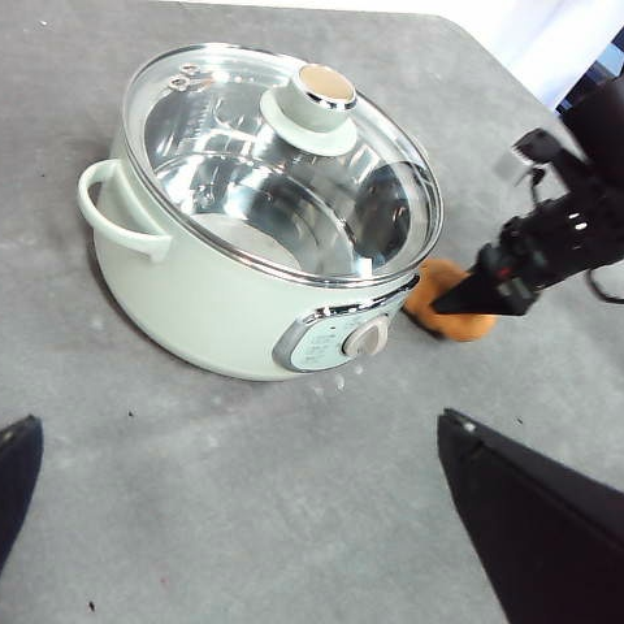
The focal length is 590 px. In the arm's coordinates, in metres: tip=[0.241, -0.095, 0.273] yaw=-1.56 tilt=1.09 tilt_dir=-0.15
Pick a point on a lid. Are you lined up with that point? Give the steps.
Lid: at (278, 200)
Going straight down, the gripper lands: below the picture
Offset right in the picture ≈ 0.095 m
Offset up in the picture ≈ 0.351 m
Picture right, in the arm's axes = (cos(yaw), sin(yaw)) = (cos(-1.56), sin(-1.56)) = (0.011, -1.000)
Picture up, in the arm's axes = (-sin(yaw), cos(yaw)) = (1.000, 0.011)
Move = offset right * picture right + offset up * picture up = 0.095 * (0.011, -1.000) + 0.351 * (1.000, 0.011) = (0.352, -0.091) m
Target = tip + move = (0.241, -0.095) + (0.352, -0.091) = (0.593, -0.186) m
Length of the move = sqrt(0.352^2 + (-0.091)^2) = 0.364 m
Lined up (within 0.02 m)? 0.364 >= 0.02, so no
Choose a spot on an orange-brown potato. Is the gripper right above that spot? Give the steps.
Orange-brown potato: at (441, 276)
Going straight down, the gripper lands: below the picture
Offset right in the picture ≈ 0.246 m
Offset up in the picture ≈ 0.301 m
Picture right, in the arm's axes = (cos(yaw), sin(yaw)) = (cos(-1.56), sin(-1.56)) = (0.011, -1.000)
Picture up, in the arm's axes = (-sin(yaw), cos(yaw)) = (1.000, 0.011)
Move = offset right * picture right + offset up * picture up = 0.246 * (0.011, -1.000) + 0.301 * (1.000, 0.011) = (0.304, -0.243) m
Target = tip + move = (0.241, -0.095) + (0.304, -0.243) = (0.545, -0.338) m
Length of the move = sqrt(0.304^2 + (-0.243)^2) = 0.389 m
Lined up (within 0.02 m)? 0.389 >= 0.02, so no
